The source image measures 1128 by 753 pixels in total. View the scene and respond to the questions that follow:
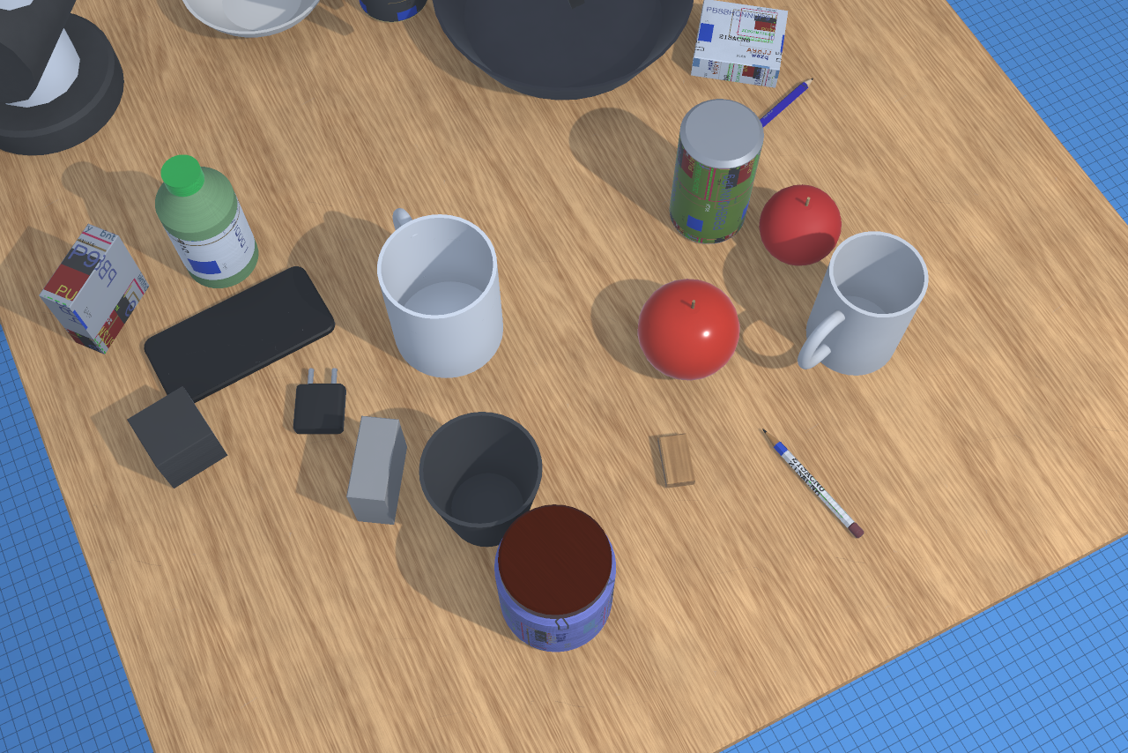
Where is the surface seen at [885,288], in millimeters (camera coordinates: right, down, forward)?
(262, -72, 1035)

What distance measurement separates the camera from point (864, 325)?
0.96m

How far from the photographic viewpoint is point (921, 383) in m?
1.04

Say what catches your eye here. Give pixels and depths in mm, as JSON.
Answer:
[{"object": "cup", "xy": [480, 474], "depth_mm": 999}, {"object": "box", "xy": [377, 470], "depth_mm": 943}]

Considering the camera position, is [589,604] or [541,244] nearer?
[589,604]

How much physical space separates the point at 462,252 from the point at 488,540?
0.774 ft

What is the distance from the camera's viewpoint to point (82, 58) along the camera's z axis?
3.717 ft

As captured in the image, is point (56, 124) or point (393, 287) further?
point (56, 124)

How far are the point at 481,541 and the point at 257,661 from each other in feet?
0.61

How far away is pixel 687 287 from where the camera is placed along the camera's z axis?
3.255ft

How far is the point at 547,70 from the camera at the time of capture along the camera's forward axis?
1164 millimetres

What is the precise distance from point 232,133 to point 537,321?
1.099ft

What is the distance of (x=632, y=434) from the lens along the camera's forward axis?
101.7cm

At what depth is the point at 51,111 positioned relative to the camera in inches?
43.65

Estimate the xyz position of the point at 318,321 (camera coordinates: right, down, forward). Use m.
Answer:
(-0.203, -0.046, 1.051)

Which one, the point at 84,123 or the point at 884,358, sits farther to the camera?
the point at 84,123

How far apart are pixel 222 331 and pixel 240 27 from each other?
31.9cm

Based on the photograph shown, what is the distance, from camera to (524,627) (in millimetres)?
894
